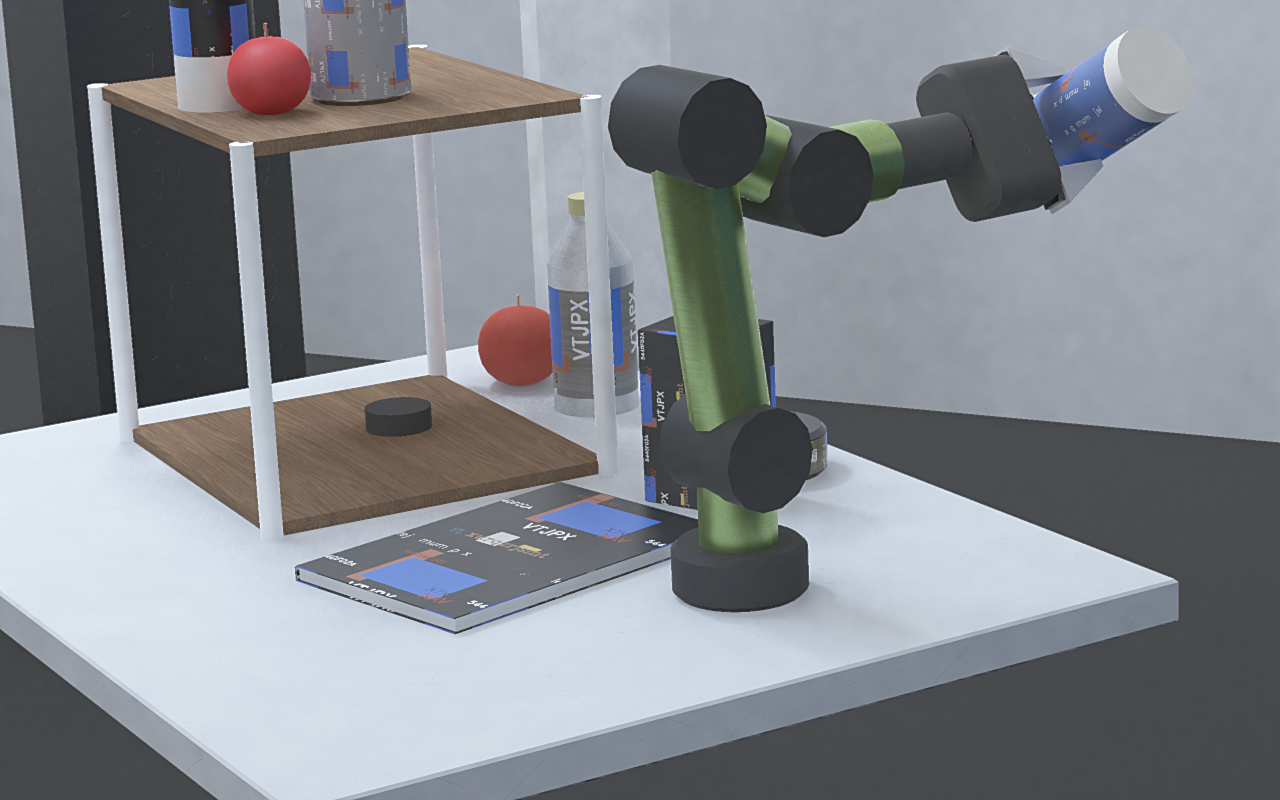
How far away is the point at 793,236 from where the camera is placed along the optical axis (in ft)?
17.378

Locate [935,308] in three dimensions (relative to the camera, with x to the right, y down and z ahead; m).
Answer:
(0.499, -0.154, 5.210)

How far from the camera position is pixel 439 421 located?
2422 millimetres

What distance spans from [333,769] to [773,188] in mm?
469

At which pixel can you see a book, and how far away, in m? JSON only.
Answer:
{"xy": [501, 557], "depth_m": 2.086}

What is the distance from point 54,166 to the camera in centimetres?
417.4

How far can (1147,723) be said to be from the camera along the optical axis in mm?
3854

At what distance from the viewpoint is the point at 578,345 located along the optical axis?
2.438 meters

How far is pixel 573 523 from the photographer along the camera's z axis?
2.151 meters

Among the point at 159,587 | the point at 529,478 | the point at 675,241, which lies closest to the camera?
the point at 675,241

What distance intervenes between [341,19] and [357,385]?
0.447 m

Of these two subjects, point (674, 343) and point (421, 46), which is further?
point (421, 46)

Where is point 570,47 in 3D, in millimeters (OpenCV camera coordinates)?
(-85, -431, 3777)

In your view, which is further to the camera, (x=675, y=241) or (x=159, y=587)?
(x=159, y=587)

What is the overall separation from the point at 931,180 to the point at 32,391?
3.833 meters

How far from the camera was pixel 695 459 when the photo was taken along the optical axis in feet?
6.512

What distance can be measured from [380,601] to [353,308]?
3.752 m

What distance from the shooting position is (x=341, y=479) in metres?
2.282
